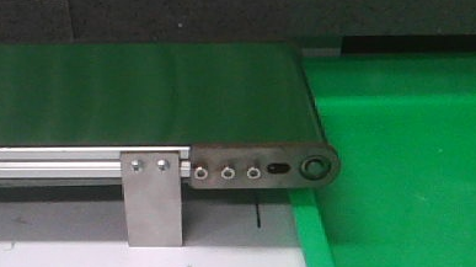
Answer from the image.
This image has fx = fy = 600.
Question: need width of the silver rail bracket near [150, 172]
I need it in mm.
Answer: I'd estimate 32 mm.

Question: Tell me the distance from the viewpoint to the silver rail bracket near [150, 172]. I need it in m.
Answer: Looks like 0.34 m.

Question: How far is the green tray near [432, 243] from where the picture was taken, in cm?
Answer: Roughly 36 cm.

